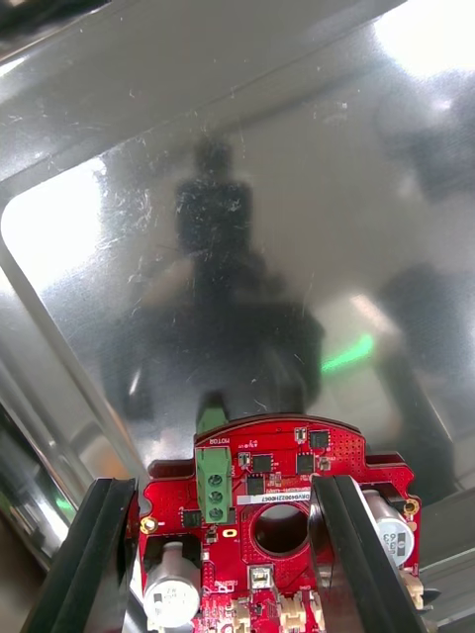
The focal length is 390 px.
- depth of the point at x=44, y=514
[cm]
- 13cm
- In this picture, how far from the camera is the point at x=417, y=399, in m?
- 0.12m
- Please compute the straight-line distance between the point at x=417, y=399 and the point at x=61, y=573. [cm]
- 11cm
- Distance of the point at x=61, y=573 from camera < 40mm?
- No
